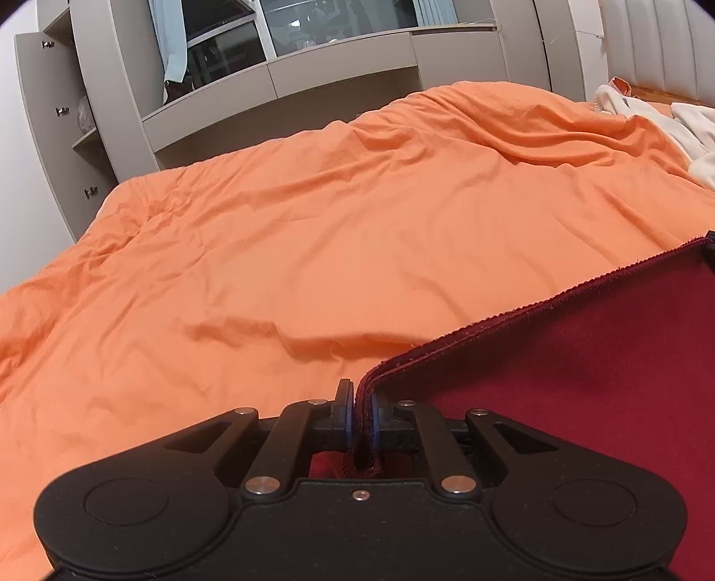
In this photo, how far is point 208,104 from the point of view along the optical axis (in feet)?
4.092

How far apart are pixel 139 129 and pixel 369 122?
4.483ft

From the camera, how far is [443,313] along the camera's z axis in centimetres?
27.3

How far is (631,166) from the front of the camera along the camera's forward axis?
0.435 metres

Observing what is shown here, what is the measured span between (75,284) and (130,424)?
0.548 metres

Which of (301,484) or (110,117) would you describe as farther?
(110,117)

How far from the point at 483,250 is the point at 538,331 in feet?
0.633

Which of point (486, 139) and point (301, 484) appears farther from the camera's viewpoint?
point (486, 139)

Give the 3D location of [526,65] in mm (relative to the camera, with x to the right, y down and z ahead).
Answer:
(855, -1270, 1243)

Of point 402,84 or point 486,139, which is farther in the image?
point 402,84

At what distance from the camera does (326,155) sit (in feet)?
2.157

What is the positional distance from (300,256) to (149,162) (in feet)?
5.066

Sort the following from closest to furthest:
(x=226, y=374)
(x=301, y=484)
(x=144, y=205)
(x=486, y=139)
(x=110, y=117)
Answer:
(x=301, y=484) < (x=226, y=374) < (x=486, y=139) < (x=144, y=205) < (x=110, y=117)

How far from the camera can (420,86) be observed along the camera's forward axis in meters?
1.329

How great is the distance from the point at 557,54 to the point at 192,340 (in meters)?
2.078

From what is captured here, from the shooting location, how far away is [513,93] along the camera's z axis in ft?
1.855

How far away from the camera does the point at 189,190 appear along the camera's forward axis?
831 millimetres

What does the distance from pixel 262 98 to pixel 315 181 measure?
103.8cm

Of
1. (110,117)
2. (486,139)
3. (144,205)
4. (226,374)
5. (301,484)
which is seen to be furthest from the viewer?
(110,117)

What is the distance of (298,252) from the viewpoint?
41.6 centimetres

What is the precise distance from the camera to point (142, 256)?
2.046ft

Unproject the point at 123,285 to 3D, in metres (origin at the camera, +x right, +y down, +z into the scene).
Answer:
(-0.456, -0.046, 0.518)

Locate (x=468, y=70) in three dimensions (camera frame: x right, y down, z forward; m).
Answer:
(0.516, -1.171, 1.275)
